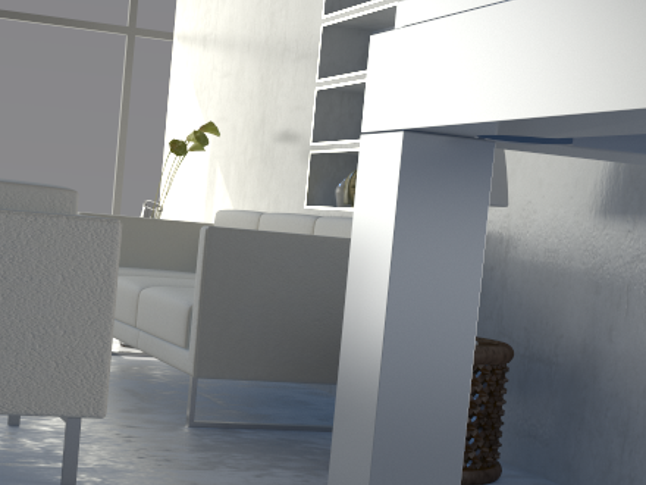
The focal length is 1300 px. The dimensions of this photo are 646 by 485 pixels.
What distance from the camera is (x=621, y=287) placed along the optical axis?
3288mm

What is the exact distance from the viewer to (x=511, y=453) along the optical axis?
12.1 feet

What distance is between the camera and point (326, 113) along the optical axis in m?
5.27

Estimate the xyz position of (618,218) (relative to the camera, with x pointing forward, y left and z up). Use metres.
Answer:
(3.33, -0.73, 0.06)

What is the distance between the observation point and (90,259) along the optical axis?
279cm

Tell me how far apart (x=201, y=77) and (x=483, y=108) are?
5.68 metres

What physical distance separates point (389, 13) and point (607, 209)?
68.5 inches

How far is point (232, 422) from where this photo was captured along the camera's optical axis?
3.85m

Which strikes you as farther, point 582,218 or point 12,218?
point 582,218

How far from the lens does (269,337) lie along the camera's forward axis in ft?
12.5

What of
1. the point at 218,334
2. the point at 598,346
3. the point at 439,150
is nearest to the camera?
the point at 439,150

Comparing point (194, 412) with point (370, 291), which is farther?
point (194, 412)

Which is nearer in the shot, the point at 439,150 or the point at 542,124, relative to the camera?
the point at 542,124

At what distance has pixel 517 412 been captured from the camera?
368cm

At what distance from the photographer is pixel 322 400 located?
183 inches

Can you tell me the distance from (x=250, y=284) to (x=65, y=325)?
106 centimetres

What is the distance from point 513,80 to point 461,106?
9 centimetres

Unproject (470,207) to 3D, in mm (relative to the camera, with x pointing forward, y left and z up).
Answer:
(1319, -146, 34)

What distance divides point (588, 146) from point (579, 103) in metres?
0.33

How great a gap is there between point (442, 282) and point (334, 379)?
2.61 metres

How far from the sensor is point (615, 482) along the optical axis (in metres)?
3.24

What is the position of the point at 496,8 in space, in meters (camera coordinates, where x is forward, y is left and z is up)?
(1.14, -0.15, 0.20)

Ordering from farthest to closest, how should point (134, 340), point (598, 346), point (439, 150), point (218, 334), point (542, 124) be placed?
1. point (134, 340)
2. point (218, 334)
3. point (598, 346)
4. point (439, 150)
5. point (542, 124)
